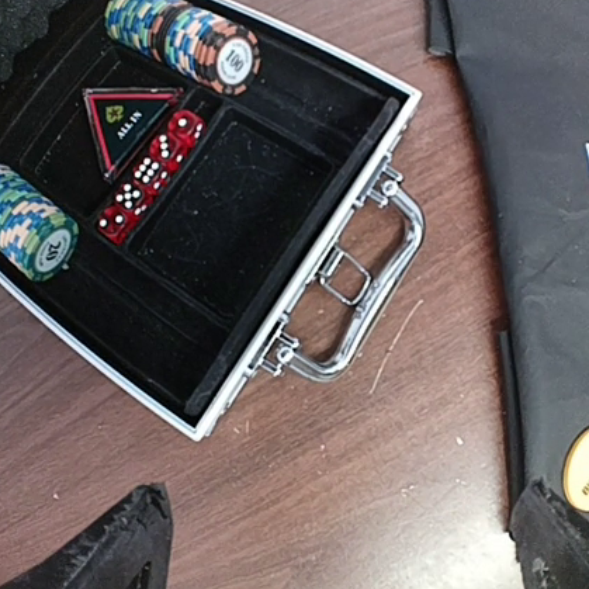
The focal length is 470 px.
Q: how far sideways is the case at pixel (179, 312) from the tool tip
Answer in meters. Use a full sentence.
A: I need to move sideways to line up with the case at pixel (179, 312), and the move is 0.085m to the left.
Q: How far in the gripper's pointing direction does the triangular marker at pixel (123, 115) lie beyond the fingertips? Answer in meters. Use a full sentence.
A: The forward distance from the fingertips along the approach axis to the triangular marker at pixel (123, 115) is 0.199m.
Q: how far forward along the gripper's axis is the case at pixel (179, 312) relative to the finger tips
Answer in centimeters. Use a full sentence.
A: Projected onto the approach axis, the distance from the fingertips to the case at pixel (179, 312) comes to 13.8cm.
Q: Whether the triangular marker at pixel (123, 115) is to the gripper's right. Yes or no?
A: no
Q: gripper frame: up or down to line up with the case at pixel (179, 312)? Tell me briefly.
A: The gripper should go down.
